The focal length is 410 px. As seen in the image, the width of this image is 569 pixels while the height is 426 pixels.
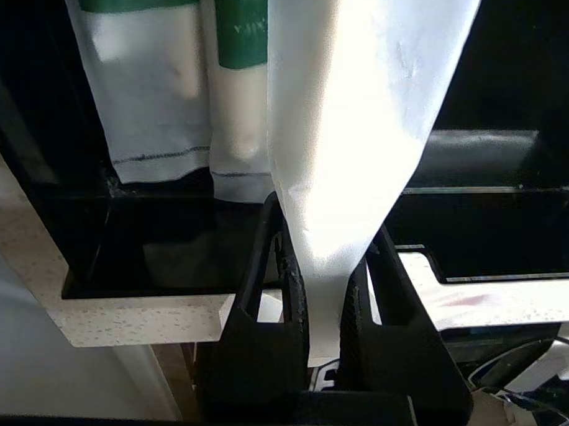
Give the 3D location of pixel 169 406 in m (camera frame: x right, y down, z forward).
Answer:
(-0.304, 0.514, 1.064)

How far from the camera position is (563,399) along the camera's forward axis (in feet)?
1.717

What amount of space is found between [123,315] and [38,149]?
0.557 feet

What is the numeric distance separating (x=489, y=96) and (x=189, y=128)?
106 mm

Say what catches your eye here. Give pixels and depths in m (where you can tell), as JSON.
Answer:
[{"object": "white sachet", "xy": [345, 115]}, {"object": "drawer", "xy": [507, 239], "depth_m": 0.154}]

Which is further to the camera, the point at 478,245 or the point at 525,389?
the point at 525,389

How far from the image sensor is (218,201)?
156mm

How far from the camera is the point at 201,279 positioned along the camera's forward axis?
0.448ft

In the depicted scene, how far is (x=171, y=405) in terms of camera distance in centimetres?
106.0

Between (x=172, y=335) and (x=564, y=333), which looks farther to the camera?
(x=564, y=333)

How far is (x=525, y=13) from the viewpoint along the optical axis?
0.412 ft

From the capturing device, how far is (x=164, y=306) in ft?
0.802

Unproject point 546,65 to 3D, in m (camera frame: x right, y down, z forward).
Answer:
(0.089, -0.050, 0.138)

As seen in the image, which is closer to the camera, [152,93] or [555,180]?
[152,93]

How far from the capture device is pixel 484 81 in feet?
0.466

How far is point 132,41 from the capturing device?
0.104 metres

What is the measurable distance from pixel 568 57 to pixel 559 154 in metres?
0.041

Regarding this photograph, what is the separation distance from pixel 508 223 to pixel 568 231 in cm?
2.3
